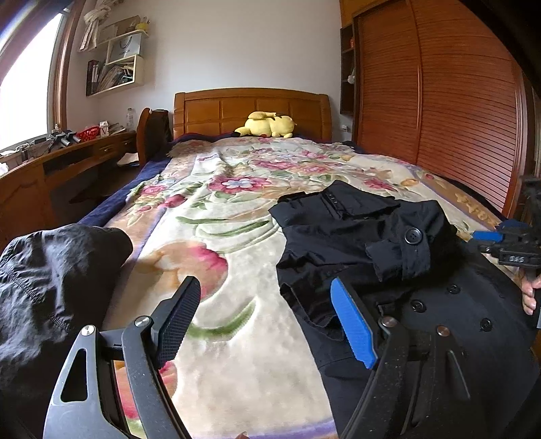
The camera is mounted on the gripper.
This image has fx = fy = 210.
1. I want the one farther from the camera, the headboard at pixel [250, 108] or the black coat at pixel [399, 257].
The headboard
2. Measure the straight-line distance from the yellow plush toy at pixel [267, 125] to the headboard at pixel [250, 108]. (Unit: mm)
About 314 millimetres
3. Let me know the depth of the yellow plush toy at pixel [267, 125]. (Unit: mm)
About 1411 millimetres
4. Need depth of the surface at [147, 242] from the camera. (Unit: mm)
About 344 millimetres
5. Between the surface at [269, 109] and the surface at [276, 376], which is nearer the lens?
The surface at [276, 376]
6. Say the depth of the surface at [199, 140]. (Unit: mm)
About 1351 millimetres
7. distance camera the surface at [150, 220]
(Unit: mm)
About 421 millimetres
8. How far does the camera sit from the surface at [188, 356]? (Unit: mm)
About 165 millimetres
